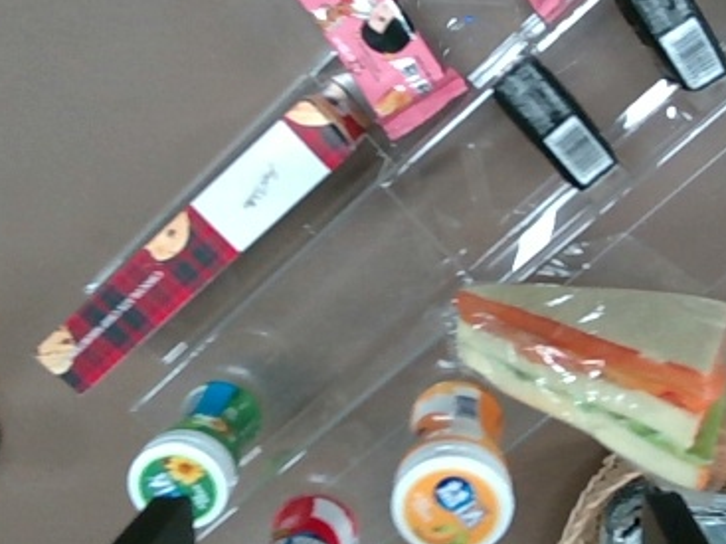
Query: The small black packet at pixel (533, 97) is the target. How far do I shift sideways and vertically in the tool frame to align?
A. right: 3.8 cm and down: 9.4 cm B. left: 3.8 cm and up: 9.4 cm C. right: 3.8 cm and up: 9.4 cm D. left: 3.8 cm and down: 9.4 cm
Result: C. right: 3.8 cm and up: 9.4 cm
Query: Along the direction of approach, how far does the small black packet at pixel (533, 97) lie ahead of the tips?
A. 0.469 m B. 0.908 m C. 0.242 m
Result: C. 0.242 m
